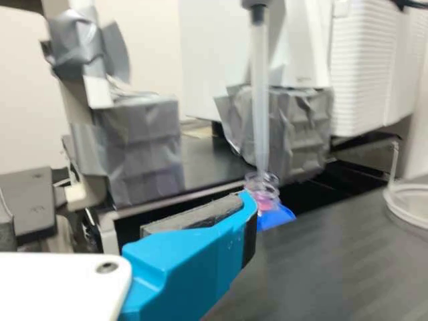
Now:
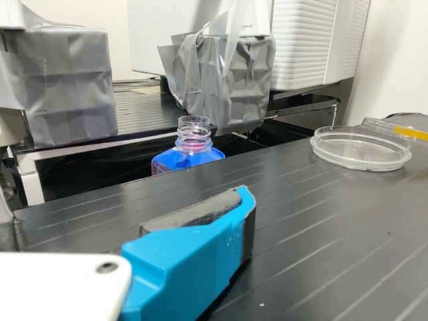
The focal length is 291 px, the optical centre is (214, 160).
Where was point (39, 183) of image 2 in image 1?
[116, 241]
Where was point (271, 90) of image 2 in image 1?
[331, 137]
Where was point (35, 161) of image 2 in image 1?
[114, 220]
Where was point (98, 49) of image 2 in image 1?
[171, 115]
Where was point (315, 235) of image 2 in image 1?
out of view
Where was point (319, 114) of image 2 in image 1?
[378, 152]
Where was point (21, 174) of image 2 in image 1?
[101, 232]
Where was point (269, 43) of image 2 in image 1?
[328, 94]
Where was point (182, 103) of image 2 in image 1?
[238, 150]
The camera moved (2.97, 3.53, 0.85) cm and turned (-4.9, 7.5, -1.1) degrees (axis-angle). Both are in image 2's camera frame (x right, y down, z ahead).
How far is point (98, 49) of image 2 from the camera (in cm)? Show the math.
Match in image 1: (171, 115)
Lens distortion: small
Without the rotation = (171, 115) rotated by (4.9, -7.5, 1.1) degrees = (131, 86)
Parallax in y = 86 - 49 = 37 px
Pixels from centre = 86 - 160 = -74 px
Depth = (focal length * move down - pixels from centre * move ahead) / parallax = (291 * 3.53 - (-74) * 0.85) / 37 = (1027.23 - (-62.9)) / 37 = 1090.13 / 37 = 29.5 cm
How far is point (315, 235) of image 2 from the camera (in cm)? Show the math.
Match in image 1: out of view, so can't triangulate
Estimated depth ≈ 17.9 cm
